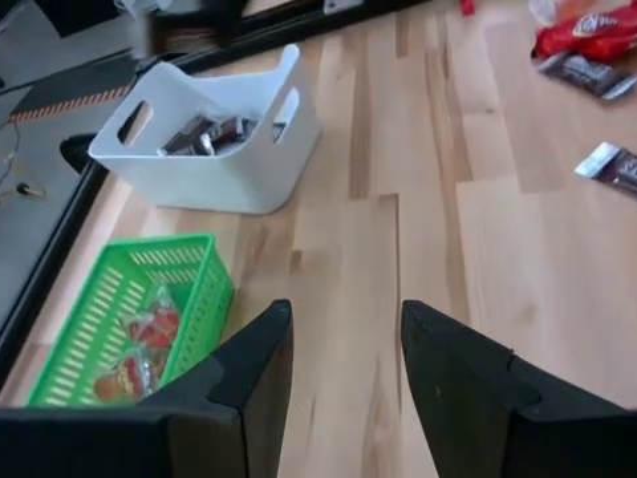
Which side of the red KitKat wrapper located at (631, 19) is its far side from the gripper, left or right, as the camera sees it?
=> right
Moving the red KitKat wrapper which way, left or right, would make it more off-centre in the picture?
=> right
